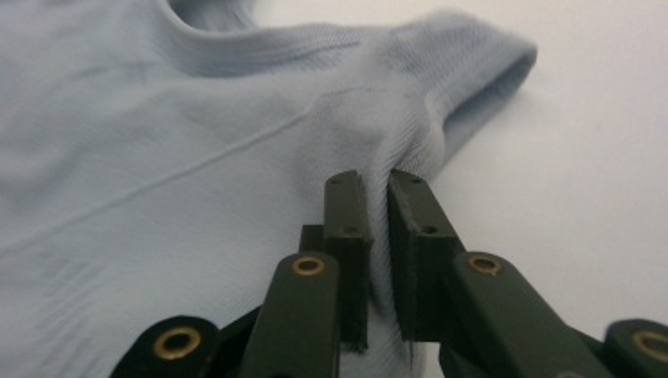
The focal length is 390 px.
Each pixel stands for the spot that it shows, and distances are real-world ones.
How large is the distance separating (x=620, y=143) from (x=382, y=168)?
141 millimetres

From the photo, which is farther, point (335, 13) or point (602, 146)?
point (335, 13)

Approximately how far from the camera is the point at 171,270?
0.12 m

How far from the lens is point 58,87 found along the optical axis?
0.18 meters

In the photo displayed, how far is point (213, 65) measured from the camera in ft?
0.61

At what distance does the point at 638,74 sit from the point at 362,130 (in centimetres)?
17.5

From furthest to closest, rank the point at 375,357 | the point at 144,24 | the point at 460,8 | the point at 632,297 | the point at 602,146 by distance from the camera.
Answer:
the point at 460,8
the point at 144,24
the point at 602,146
the point at 632,297
the point at 375,357

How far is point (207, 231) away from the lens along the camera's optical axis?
12.8 cm

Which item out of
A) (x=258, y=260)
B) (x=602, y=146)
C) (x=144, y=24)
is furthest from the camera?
(x=144, y=24)

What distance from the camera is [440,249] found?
0.247 feet

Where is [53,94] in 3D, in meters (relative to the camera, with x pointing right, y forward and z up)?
(-0.132, 0.182, 0.044)

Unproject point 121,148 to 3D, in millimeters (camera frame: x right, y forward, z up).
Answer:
(-90, 165, 17)

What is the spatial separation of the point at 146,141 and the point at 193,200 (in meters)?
0.05

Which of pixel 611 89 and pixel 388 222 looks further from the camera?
pixel 611 89

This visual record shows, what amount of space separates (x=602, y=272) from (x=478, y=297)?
0.12m

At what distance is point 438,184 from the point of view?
0.17m

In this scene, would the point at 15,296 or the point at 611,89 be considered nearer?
the point at 15,296

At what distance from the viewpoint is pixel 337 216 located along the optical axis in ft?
0.27

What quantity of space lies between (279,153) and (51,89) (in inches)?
4.97

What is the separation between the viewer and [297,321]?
0.06m

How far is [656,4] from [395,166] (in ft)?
0.79

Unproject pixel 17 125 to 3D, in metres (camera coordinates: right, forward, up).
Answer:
(-0.142, 0.174, 0.029)

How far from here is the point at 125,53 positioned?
0.20m
